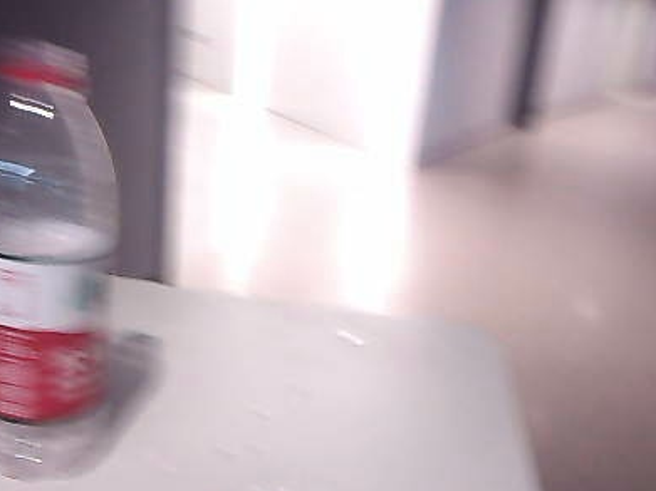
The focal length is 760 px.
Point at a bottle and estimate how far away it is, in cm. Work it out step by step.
Pixel: (39, 180)
Endpoints: (39, 42), (39, 476)
Size in pixels = 476 - 42 = 434 px
Real size ~ 23.3 cm
Depth = focal length * real size / size in pixels = 760 * 23.3 / 434 = 40.8 cm
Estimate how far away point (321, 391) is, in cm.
56.0
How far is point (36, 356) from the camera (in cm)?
39.3
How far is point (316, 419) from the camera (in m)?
0.520
